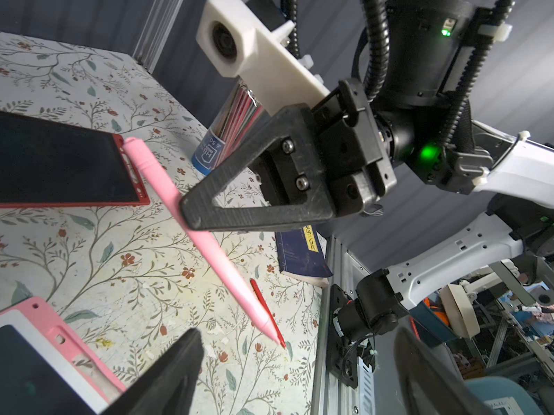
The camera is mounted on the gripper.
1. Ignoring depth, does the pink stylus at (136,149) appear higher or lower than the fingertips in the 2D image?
Higher
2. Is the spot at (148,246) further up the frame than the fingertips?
Yes
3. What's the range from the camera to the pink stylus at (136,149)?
100 millimetres
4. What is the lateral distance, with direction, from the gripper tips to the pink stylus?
Left 69 millimetres
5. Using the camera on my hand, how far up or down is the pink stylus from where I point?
Up 64 millimetres
